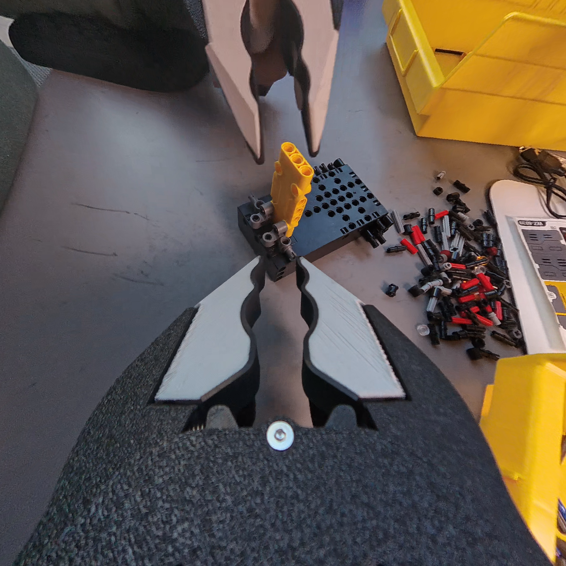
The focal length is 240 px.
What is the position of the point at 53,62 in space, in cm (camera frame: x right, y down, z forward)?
(-21.6, -20.8, 22.4)

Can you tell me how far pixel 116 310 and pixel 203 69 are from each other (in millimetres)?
257

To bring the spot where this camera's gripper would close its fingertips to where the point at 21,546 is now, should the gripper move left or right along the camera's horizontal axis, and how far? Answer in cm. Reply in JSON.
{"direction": "left", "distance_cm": 12.4}

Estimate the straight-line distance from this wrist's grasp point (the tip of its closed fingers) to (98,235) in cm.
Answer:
13.9

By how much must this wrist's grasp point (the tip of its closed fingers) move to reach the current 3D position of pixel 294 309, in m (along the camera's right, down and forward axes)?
(0.008, 0.034, 0.022)

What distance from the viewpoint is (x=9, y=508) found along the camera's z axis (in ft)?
0.38

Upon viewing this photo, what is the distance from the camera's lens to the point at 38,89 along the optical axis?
21.6cm

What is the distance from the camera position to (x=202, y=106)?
9.35 inches

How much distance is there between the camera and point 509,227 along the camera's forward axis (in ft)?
0.74

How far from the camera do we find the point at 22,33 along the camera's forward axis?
0.719 ft

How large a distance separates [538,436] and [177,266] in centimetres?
22.6

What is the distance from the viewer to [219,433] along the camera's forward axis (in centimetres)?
5.2

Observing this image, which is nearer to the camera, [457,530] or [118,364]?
[457,530]

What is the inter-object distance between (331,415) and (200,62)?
331 mm

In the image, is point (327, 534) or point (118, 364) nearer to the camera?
point (327, 534)

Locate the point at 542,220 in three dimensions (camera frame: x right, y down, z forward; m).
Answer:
(0.249, -0.060, 0.228)

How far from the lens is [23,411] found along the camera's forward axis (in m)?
0.13

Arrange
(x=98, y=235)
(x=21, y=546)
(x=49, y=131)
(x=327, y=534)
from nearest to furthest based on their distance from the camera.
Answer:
(x=327, y=534) → (x=21, y=546) → (x=98, y=235) → (x=49, y=131)

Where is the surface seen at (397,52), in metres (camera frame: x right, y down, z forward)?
(0.130, -0.261, 0.269)

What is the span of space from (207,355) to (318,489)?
0.150ft

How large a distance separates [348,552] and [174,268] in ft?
0.56

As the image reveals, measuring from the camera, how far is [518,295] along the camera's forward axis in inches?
7.90

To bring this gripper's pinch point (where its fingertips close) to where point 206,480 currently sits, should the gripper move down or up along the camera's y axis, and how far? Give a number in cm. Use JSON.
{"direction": "down", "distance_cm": 5.2}

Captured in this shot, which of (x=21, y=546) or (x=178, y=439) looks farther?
(x=21, y=546)

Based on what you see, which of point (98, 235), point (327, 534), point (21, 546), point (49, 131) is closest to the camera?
point (327, 534)

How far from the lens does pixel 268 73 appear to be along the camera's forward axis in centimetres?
20.2
